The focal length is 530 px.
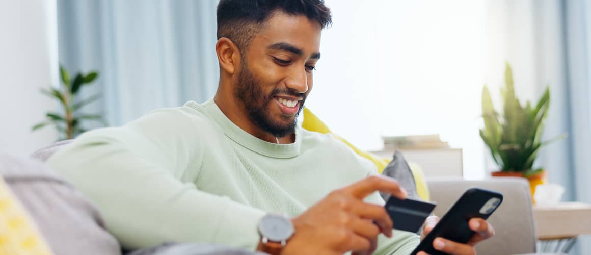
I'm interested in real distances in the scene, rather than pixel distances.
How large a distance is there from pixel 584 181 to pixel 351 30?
1.84m

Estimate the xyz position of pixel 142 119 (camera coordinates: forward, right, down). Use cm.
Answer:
(88, -25, -1)

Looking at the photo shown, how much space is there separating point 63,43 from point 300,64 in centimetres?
302

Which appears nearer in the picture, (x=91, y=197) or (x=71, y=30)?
(x=91, y=197)

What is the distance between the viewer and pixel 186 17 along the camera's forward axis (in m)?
3.71

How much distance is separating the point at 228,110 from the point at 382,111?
263cm

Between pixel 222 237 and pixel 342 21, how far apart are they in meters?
3.28

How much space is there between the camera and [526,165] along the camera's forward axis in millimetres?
2596

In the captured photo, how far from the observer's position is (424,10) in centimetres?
373

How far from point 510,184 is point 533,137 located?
767 mm

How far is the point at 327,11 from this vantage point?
1.18 meters

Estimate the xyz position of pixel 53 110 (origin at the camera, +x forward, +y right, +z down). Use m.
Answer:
(3.54, -1.62, -0.11)

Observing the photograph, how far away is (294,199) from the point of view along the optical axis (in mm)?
1047

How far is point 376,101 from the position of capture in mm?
3697

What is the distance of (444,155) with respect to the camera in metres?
2.71

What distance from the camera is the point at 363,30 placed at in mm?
3750

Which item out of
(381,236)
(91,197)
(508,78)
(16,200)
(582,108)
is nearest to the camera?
(16,200)

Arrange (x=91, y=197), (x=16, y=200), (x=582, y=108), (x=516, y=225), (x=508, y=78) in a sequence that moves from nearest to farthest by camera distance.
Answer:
(x=16, y=200)
(x=91, y=197)
(x=516, y=225)
(x=508, y=78)
(x=582, y=108)

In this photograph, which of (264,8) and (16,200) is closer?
(16,200)

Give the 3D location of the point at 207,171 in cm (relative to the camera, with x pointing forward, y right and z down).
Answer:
(94, -16, 8)

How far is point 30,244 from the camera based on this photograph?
430mm

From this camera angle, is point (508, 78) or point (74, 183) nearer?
point (74, 183)

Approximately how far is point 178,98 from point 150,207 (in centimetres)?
318
